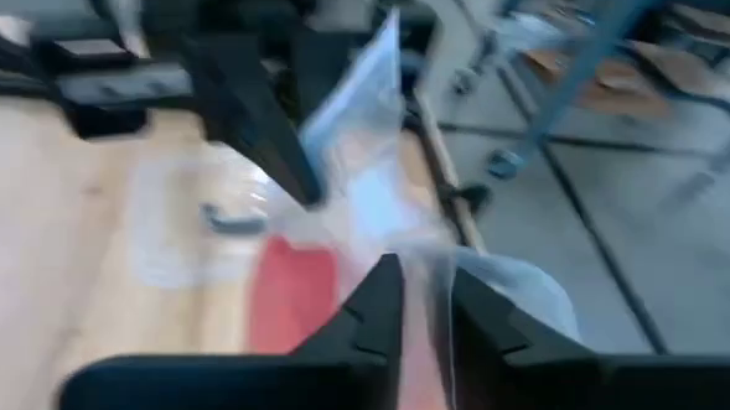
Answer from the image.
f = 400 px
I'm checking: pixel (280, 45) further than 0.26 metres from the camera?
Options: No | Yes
No
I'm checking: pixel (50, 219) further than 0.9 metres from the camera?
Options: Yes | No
No
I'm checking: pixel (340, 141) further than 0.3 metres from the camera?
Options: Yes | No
No
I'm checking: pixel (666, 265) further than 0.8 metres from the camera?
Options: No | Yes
Yes
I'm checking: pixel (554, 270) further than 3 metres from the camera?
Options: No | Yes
No
